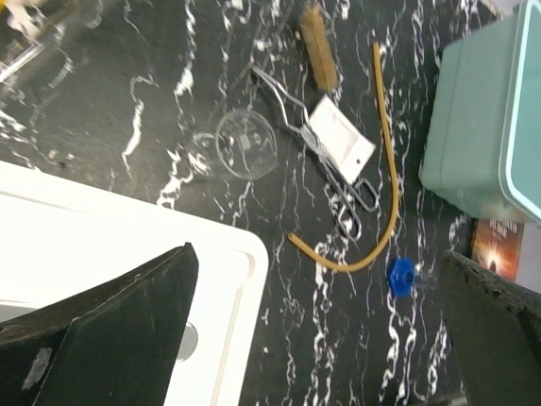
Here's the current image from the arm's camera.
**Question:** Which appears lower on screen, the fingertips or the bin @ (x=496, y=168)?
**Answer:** The fingertips.

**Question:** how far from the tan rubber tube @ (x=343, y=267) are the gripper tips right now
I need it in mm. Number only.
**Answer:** 355

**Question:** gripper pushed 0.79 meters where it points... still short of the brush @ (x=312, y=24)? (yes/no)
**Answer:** No.

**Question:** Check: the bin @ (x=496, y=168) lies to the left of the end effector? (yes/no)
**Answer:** No.

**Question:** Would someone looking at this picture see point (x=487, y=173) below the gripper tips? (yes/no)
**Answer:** No.

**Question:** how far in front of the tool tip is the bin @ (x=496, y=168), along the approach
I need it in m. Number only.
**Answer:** 0.267

